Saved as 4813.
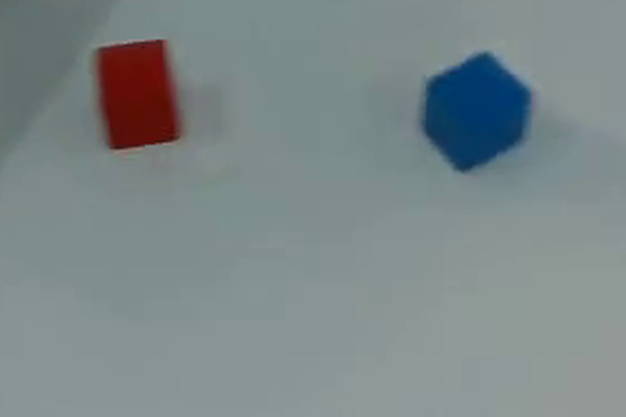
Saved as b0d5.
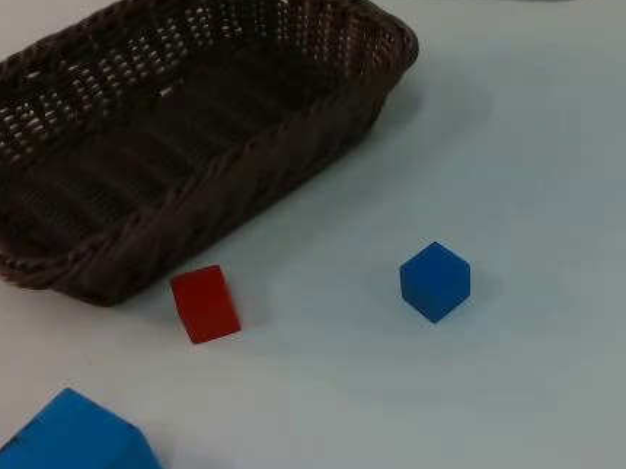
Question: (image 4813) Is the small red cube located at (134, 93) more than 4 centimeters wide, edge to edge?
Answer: no

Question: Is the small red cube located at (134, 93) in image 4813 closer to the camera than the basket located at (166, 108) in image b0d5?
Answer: yes

